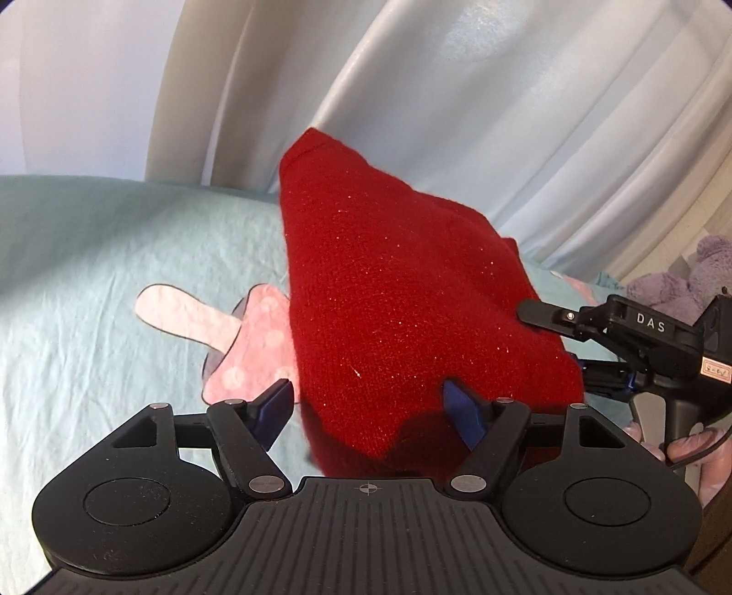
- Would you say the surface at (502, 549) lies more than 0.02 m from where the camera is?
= Yep
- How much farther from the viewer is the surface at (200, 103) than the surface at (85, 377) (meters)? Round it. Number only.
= 0.10
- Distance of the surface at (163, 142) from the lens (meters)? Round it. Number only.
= 0.28
